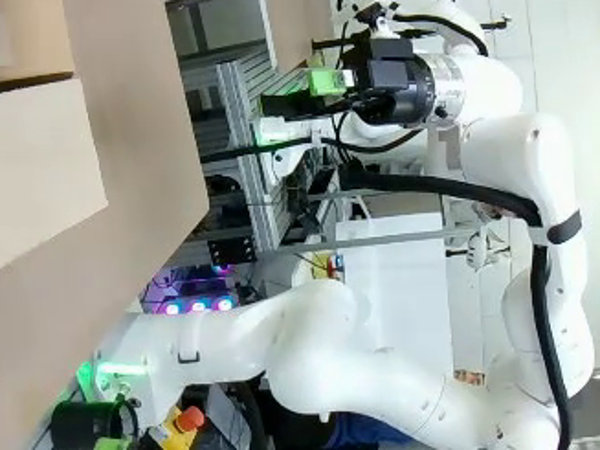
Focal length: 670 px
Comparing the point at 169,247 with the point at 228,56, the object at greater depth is the point at 228,56.
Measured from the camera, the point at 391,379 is 872 millimeters away.
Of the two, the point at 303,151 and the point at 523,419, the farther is the point at 303,151.
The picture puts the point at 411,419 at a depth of 868 millimeters.
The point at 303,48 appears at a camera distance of 2104 millimeters.
